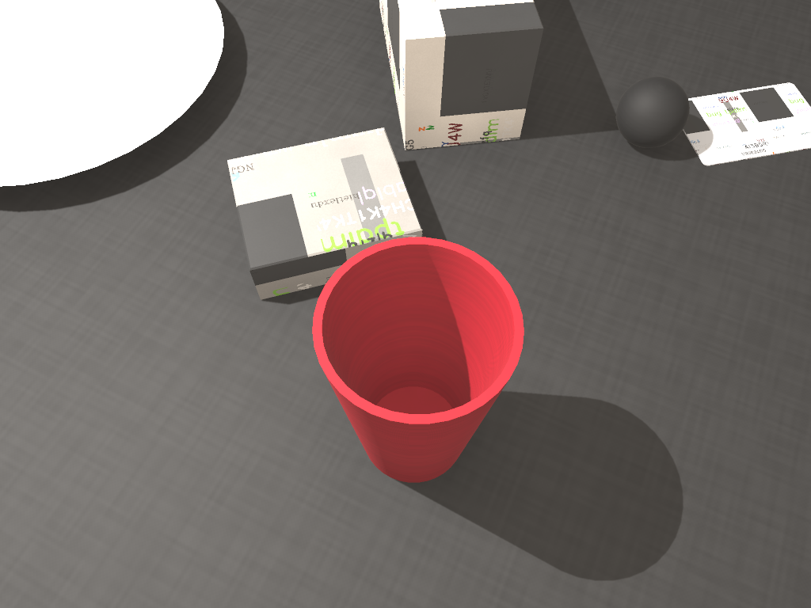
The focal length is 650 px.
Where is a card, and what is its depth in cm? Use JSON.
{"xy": [748, 123], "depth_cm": 39.7}
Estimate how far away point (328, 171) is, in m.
0.339
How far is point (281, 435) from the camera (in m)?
0.298
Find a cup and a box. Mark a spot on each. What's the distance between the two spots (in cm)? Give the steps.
Cup: at (416, 349), depth ≈ 27.9 cm
Box: at (318, 208), depth ≈ 32.7 cm
Gap across the image ≈ 8.4 cm
Depth gap = 32.7 − 27.9 = 4.8 cm
Straight-line distance = √(gap across the image² + depth gap²) = √(8.4² + 4.8²) = 9.7 cm
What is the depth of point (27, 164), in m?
0.362
